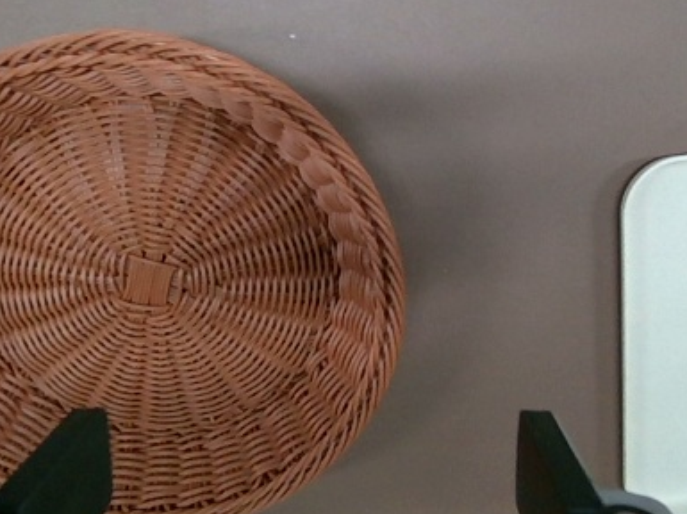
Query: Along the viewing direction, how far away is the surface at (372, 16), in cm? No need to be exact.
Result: Roughly 38 cm.
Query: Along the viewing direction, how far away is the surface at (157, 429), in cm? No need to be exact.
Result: Roughly 45 cm.
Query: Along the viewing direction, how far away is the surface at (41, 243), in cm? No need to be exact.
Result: Roughly 41 cm.
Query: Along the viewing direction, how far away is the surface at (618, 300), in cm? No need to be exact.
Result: Roughly 45 cm.
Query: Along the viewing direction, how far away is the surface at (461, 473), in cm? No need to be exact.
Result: Roughly 49 cm.
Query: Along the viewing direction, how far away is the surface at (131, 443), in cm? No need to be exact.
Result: Roughly 46 cm.
